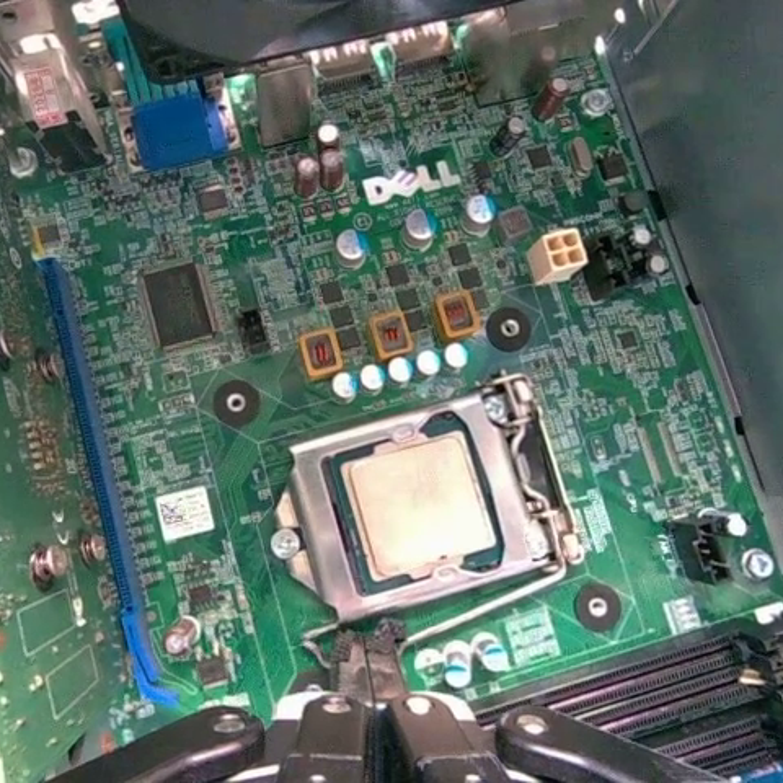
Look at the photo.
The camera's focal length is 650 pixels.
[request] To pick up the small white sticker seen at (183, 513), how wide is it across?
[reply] 0.013 m
